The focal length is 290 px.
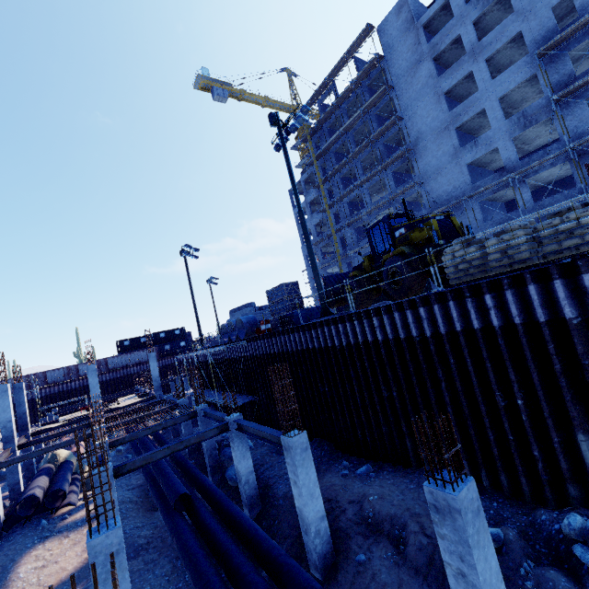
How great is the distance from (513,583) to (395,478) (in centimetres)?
457

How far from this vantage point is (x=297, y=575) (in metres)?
7.36

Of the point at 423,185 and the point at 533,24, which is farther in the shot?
the point at 423,185

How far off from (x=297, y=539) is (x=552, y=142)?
40.8 metres

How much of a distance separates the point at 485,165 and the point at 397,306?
31457 mm

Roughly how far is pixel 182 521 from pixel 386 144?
42.1 metres

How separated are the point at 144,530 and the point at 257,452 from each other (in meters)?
6.28

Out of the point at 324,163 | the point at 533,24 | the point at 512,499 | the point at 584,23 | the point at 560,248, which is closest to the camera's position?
the point at 560,248

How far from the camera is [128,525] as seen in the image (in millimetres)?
14812

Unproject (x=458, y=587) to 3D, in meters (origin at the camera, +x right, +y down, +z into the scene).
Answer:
(2.73, 4.86, 4.89)

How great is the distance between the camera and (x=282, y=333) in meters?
16.9

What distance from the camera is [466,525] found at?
4.67 m

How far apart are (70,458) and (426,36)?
5229 cm

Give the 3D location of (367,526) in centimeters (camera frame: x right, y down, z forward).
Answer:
(229, 727, 922)

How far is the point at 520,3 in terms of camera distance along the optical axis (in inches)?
970

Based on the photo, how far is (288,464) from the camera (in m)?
9.05

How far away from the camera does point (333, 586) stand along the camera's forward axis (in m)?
8.01

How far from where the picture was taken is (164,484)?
13.3m

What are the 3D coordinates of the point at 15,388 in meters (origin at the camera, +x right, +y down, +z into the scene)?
(-22.53, 7.61, 23.75)

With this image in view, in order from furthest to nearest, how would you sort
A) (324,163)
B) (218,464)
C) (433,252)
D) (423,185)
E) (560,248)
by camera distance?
(324,163)
(423,185)
(218,464)
(433,252)
(560,248)

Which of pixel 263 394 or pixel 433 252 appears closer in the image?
pixel 433 252

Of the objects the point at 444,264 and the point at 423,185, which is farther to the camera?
the point at 423,185

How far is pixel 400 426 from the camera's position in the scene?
11086 millimetres
